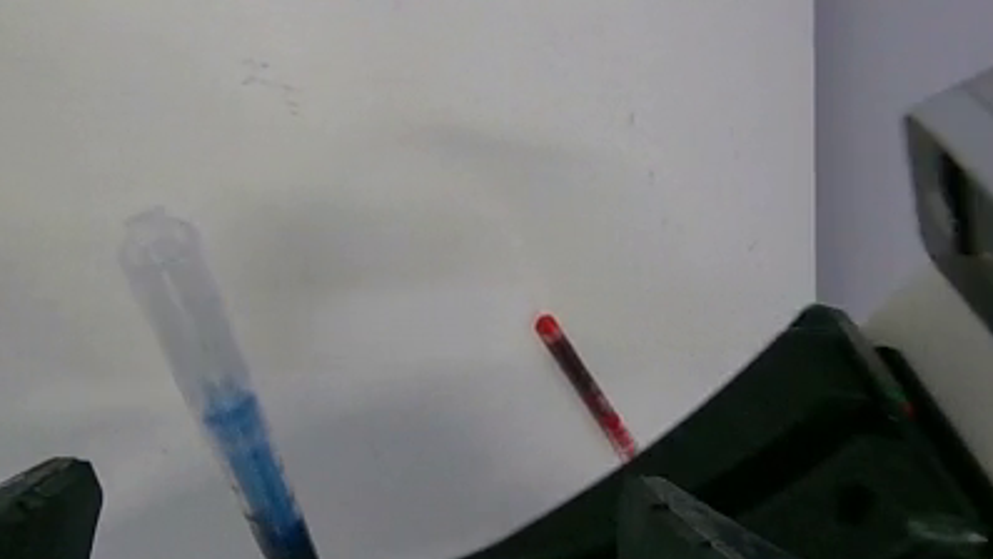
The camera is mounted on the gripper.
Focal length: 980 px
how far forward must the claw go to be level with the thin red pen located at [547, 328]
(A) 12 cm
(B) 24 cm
B
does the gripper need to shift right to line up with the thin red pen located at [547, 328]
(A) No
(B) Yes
B
